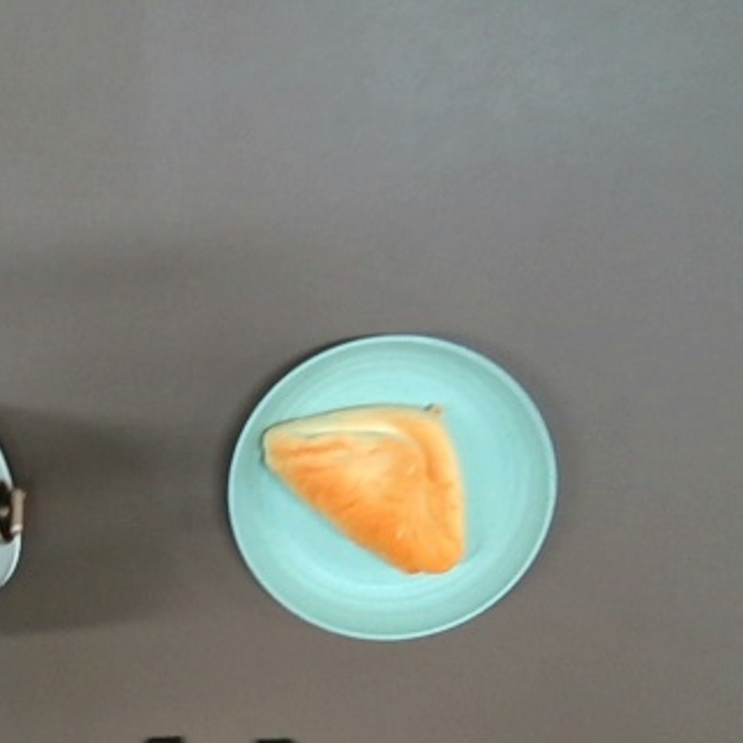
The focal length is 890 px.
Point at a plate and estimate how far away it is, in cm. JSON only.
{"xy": [331, 582], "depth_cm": 58.1}
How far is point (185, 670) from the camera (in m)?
0.616
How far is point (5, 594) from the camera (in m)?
0.598
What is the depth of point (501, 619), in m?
0.600
